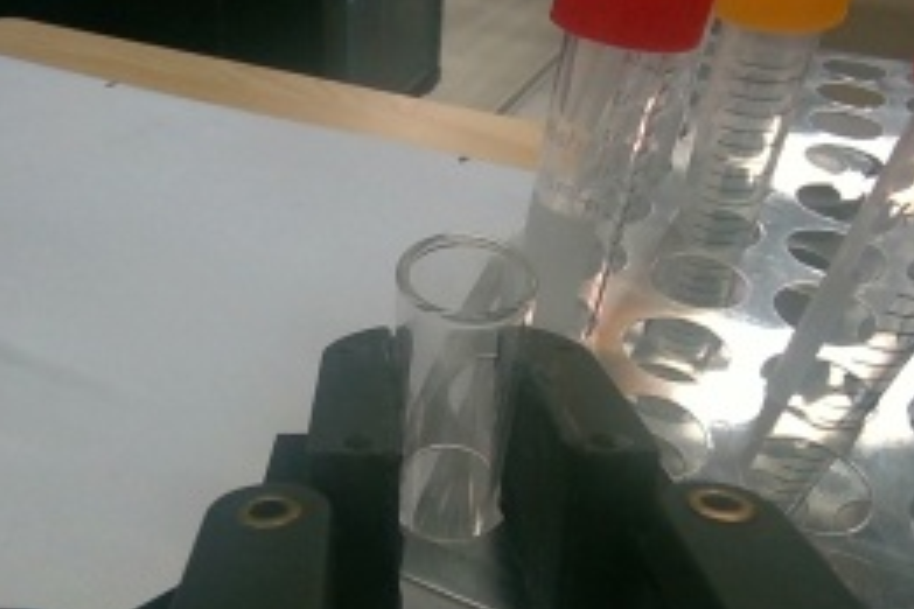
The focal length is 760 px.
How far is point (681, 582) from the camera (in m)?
0.066
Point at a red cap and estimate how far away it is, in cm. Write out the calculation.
Location: (670, 22)
Edge pixels: (555, 17), (705, 17)
Size in pixels = 705 - 555 = 150 px
True size ≈ 2.0 cm
Depth = focal length × true size / size in pixels = 760 × 2.0 / 150 = 10.1 cm
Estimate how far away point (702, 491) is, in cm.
7.4
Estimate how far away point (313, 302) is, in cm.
26.5
